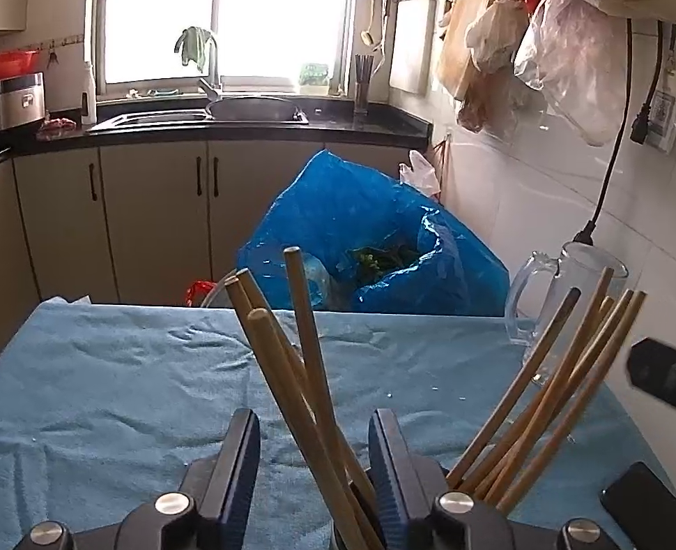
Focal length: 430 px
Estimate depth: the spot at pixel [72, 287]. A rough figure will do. 141 cm
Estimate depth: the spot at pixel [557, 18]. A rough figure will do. 50 cm
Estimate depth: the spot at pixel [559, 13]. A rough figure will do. 49 cm
